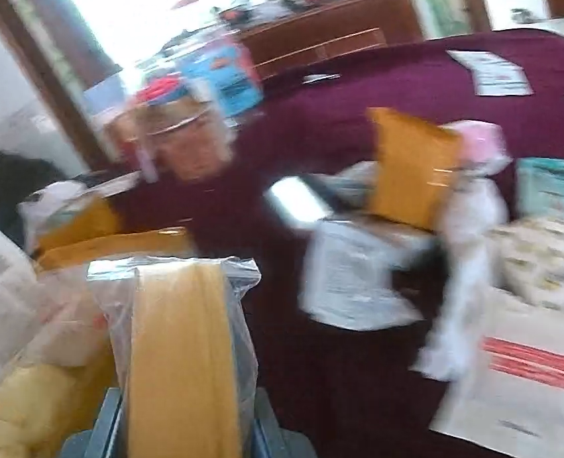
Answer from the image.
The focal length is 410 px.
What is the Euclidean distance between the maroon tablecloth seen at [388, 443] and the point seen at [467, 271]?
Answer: Straight line: 4.0 in.
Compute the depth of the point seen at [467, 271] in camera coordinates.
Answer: About 8.4 in.
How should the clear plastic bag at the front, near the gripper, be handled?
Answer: It should be held gently but securely, so that the thin plastic does not tear or slip.
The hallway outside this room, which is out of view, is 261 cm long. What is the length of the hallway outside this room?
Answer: It is 261 cm.
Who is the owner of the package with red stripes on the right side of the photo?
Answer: The photo does not show who owns that package, so I cannot tell.
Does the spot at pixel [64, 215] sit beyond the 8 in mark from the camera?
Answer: yes
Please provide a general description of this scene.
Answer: The photo shows a dark maroon surface scattered with assorted items, including orange-yellow packages, white wrappings and clear plastic bags. A yellowish item in a clear bag is at the front, near the gripper, and a bright area is visible in the background. The image is rather blurry.
